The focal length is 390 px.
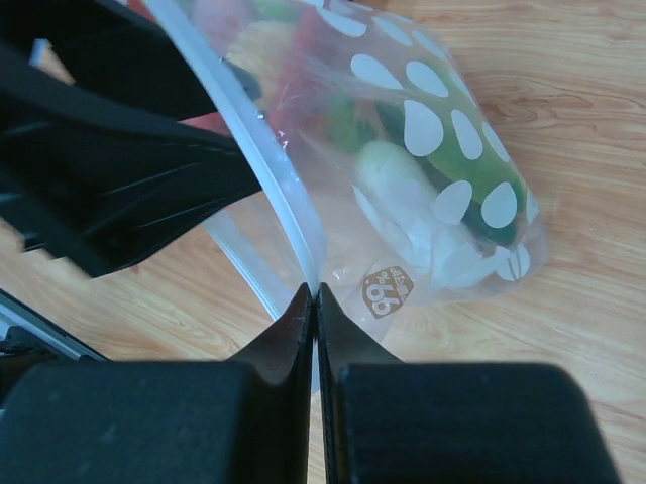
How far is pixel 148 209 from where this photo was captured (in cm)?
14.5

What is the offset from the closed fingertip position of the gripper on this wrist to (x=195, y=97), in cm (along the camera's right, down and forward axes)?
(-5.9, -9.0, 4.0)

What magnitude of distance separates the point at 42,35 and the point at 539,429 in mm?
199

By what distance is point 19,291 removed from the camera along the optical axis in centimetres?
56.7

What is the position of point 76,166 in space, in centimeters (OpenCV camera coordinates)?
(-7.6, -2.3, 12.1)

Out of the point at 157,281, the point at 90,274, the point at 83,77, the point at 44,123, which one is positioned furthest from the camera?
the point at 157,281

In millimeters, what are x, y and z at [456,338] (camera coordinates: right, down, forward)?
(111, 79, 312)

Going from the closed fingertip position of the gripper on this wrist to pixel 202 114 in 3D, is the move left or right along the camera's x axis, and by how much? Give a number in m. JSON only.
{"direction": "left", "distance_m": 0.058}

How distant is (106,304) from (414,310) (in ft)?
1.252

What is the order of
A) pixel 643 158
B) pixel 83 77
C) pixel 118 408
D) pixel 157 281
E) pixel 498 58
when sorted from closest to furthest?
1. pixel 118 408
2. pixel 83 77
3. pixel 643 158
4. pixel 498 58
5. pixel 157 281

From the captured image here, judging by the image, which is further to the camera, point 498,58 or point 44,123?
point 498,58

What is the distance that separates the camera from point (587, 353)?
0.274m

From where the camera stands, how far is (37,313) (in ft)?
1.793

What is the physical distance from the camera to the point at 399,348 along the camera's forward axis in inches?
13.00

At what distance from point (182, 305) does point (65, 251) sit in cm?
32.1

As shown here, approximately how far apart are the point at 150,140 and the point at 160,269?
0.365 metres

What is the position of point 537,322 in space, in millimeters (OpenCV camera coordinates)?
(164, 61, 290)

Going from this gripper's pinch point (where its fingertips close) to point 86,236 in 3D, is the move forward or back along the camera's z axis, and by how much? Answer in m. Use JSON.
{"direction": "back", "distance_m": 0.020}

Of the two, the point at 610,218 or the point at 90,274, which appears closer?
the point at 90,274

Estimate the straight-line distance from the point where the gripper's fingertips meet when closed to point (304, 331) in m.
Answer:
0.052

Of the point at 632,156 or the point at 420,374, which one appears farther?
the point at 632,156

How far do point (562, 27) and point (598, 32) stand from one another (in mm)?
25

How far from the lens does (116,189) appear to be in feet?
0.439

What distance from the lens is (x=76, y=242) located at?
127 millimetres

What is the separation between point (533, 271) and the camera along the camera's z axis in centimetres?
28.1

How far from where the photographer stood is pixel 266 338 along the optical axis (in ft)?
0.303

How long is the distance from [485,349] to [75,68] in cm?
31.4
